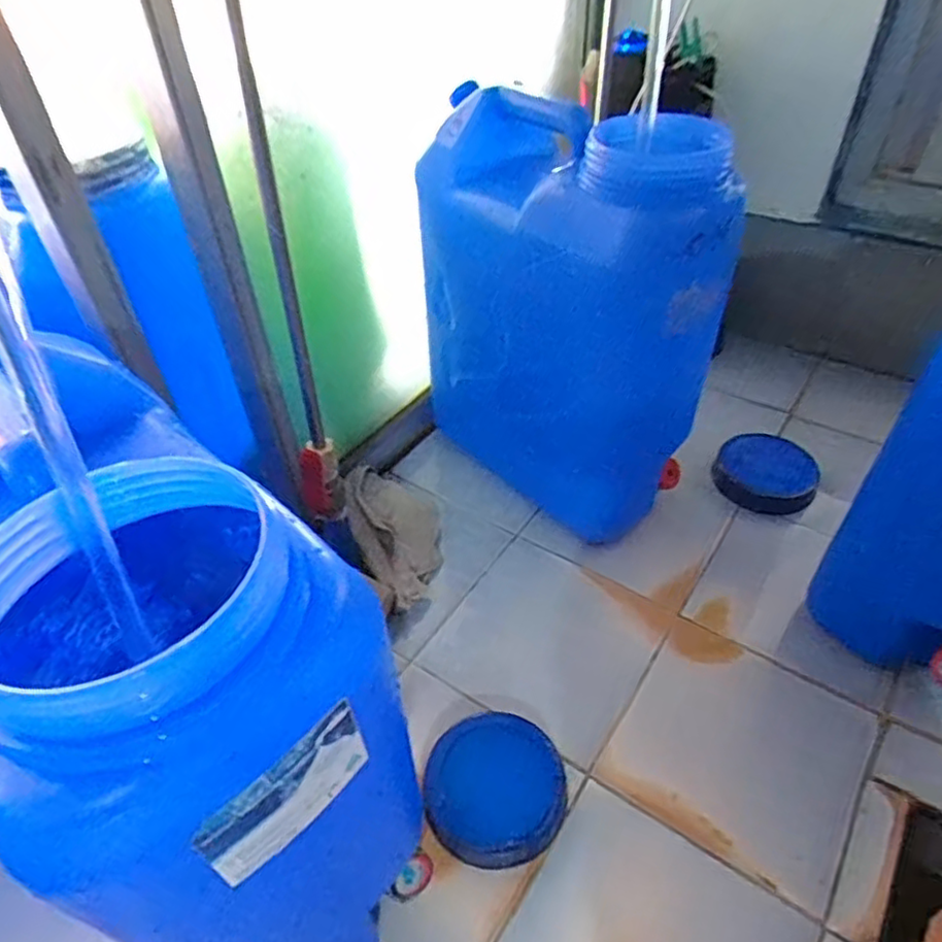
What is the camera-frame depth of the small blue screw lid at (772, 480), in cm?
85.2
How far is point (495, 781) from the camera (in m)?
0.568
